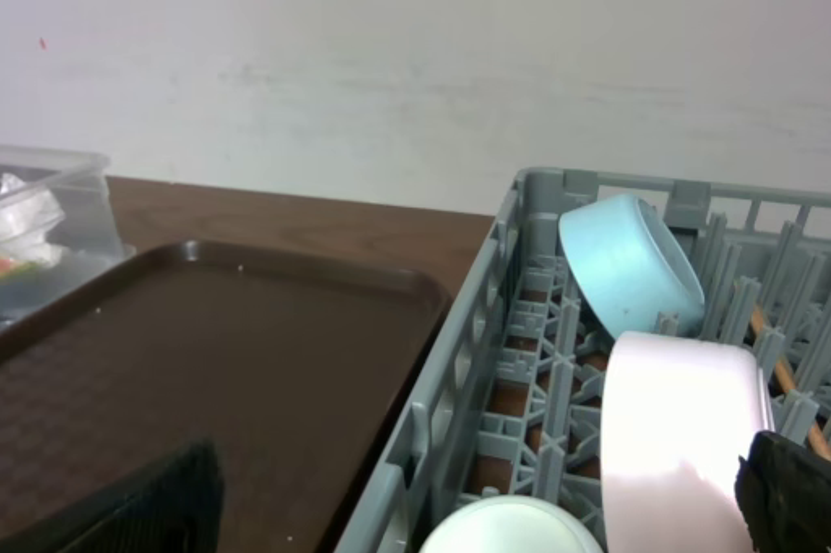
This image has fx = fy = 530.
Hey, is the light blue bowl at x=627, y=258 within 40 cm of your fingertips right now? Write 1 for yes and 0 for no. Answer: 1
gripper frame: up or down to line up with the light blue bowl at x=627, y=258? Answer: down
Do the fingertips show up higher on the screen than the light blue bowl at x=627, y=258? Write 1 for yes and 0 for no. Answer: 0
